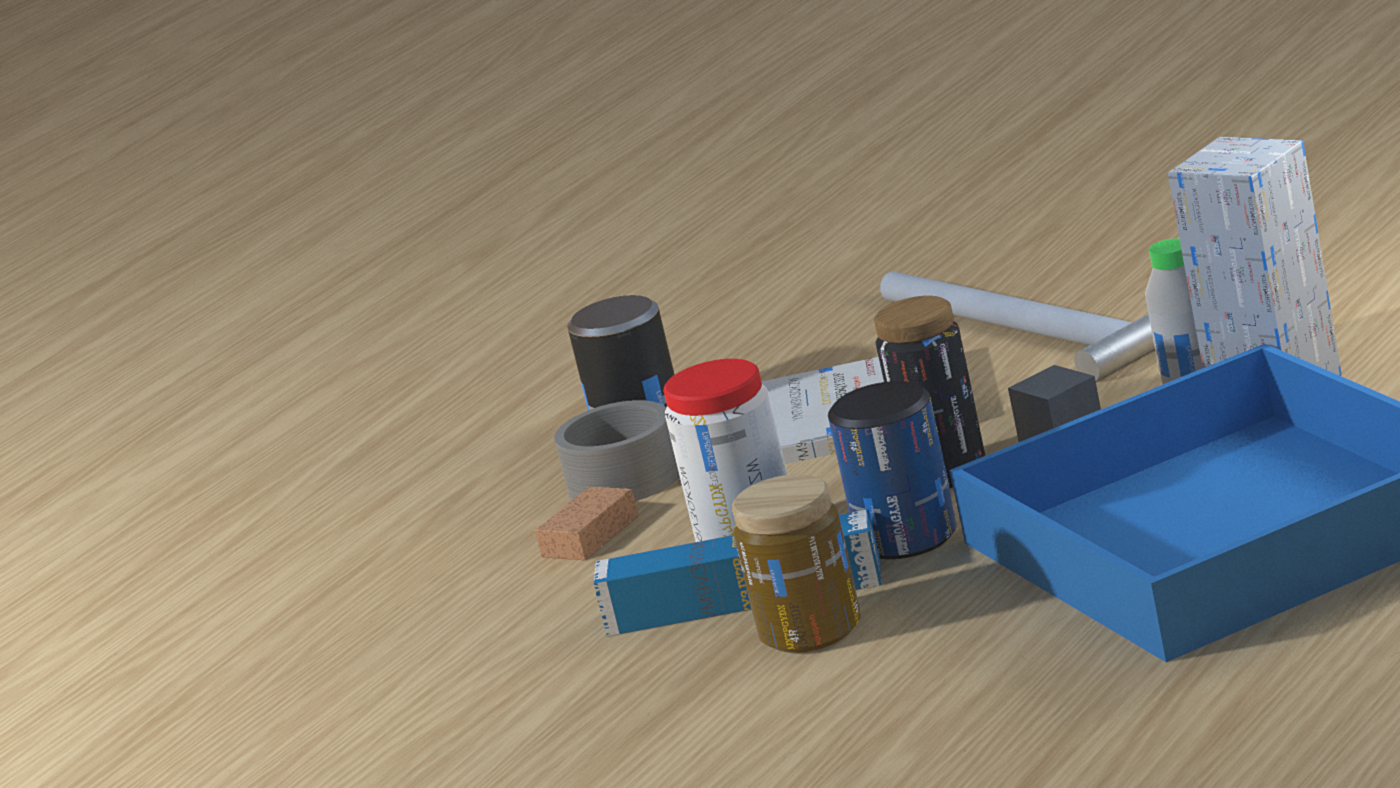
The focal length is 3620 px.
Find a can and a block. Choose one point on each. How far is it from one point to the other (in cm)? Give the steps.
Can: at (621, 351), depth ~ 283.7 cm
Block: at (1052, 400), depth ~ 267.6 cm
Offset across the image ~ 32.4 cm
Depth offset = 283.7 - 267.6 = 16.1 cm
Distance = sqrt(offset across the image**2 + depth offset**2) = sqrt(32.4**2 + 16.1**2) = 36.2 cm
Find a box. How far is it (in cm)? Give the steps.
Position in the image: (586, 523)
Edge pixels: (544, 557), (629, 489)
Size in the image = sqrt((629 - 544)**2 + (557 - 489)**2) = 109 px
Physical size ~ 8.5 cm
Distance from the camera = focal length * physical size / size in the image = 3620 * 8.5 / 109 = 282.3 cm
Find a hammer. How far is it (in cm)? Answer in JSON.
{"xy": [1037, 318], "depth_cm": 290.2}
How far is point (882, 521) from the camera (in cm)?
257.2
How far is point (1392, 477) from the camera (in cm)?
239.6
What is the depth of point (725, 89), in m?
3.73
